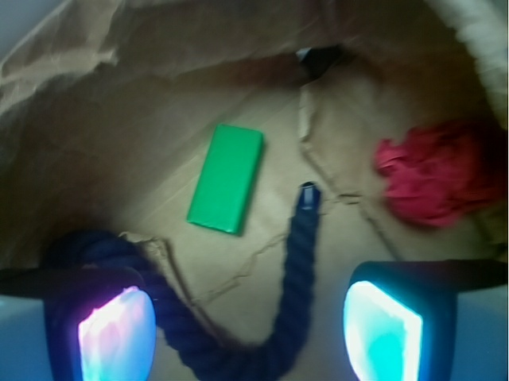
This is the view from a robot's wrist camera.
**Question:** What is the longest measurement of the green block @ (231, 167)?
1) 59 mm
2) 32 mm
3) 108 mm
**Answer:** 1

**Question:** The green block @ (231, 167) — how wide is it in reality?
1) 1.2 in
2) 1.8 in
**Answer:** 1

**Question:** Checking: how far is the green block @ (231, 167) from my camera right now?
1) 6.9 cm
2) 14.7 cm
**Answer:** 2

